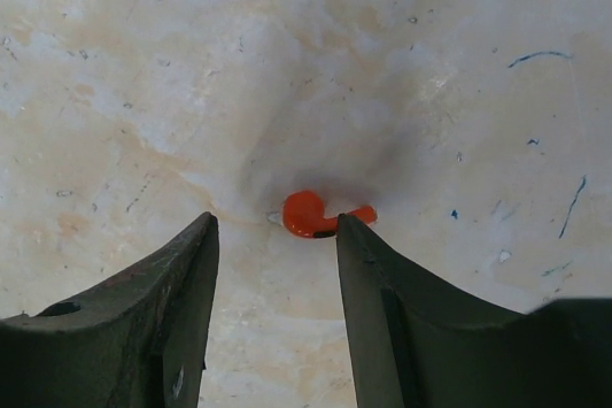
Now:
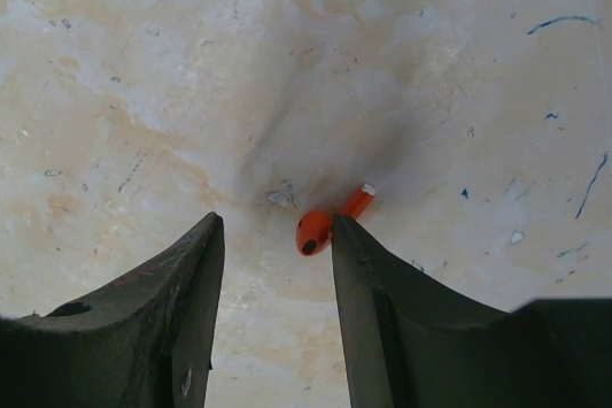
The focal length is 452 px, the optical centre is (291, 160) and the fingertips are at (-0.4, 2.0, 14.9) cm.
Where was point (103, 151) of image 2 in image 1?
[113, 172]
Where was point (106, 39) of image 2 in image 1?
[120, 69]
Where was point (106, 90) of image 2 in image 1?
[118, 115]
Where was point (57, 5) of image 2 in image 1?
[77, 37]
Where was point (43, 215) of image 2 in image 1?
[52, 234]
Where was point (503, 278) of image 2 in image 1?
[493, 296]
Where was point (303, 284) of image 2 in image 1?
[302, 302]
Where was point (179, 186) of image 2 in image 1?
[184, 206]
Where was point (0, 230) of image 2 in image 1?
[10, 248]
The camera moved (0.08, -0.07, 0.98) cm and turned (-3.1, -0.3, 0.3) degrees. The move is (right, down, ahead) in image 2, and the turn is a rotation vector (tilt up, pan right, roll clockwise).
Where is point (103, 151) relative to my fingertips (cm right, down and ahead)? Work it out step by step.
Match in image 1: (113, 172)
Lens distortion: small
Without the rotation = (113, 172) rotated by (3.1, 0.3, -0.3) degrees = (116, 148)
Shift in x = 116 − 103 = 13 px
Pixels from centre = 116 − 291 = -175 px
Depth = (focal length × move right − pixels from centre × move ahead) ÷ shift = (452 × 0.08 − (-175) × 0.98) ÷ 13 = (36.16 − (-171.5)) ÷ 13 = 207.66 ÷ 13 = 16.0 cm
Right of the camera = (x − centre x) × depth ÷ focal length = (103 − 291) × 16.0 ÷ 452 = -6.7 cm
Down from the camera = (y − centre y) × depth ÷ focal length = (151 − 160) × 16.0 ÷ 452 = -0.3 cm
From the fingertips = (right, down, depth) − fingertips = (-6.7, -0.3, 16.0) − (-0.4, 2.0, 14.9) = (-6.3, -2.3, 1.1) cm
Between the fingers? no
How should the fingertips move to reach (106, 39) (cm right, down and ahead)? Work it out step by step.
Match in image 1: (120, 69)
Lens distortion: small
Without the rotation = (120, 69) rotated by (3.1, 0.3, -0.3) degrees = (120, 44)
Shift in x = 120 − 106 = 14 px
Pixels from centre = 120 − 291 = -171 px
Depth = (focal length × move right − pixels from centre × move ahead) ÷ shift = (452 × 0.08 − (-171) × 0.98) ÷ 14 = (36.16 − (-167.58)) ÷ 14 = 203.74 ÷ 14 = 14.6 cm
Right of the camera = (x − centre x) × depth ÷ focal length = (106 − 291) × 14.6 ÷ 452 = -6.0 cm
Down from the camera = (y − centre y) × depth ÷ focal length = (39 − 160) × 14.6 ÷ 452 = -3.9 cm
From the fingertips = (right, down, depth) − fingertips = (-6.0, -3.9, 14.6) − (-0.4, 2.0, 14.9) = (-5.6, -5.9, -0.3) cm
Between the fingers? no
